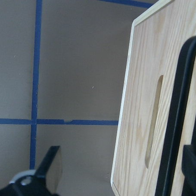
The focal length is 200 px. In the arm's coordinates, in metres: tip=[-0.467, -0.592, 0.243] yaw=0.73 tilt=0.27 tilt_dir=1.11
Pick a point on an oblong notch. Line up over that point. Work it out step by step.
Oblong notch: pixel (154, 120)
Going straight down, the gripper lands at: (85, 110)
Gap right in the image: about 0.071 m
Gap up in the image: about 0.004 m
Image right, in the arm's axes = (cos(yaw), sin(yaw)) = (cos(0.73), sin(0.73)) = (0.745, 0.667)
Image up, in the arm's axes = (-sin(yaw), cos(yaw)) = (-0.667, 0.745)
Move = gap right * image right + gap up * image up = 0.071 * (0.745, 0.667) + 0.004 * (-0.667, 0.745) = (0.050, 0.050) m
Goal = tip + move = (-0.467, -0.592) + (0.050, 0.050) = (-0.417, -0.542) m
Length of the move = sqrt(0.050^2 + 0.050^2) = 0.071 m
Lined up to begin with (within 0.02 m)? 0.071 >= 0.02, so no
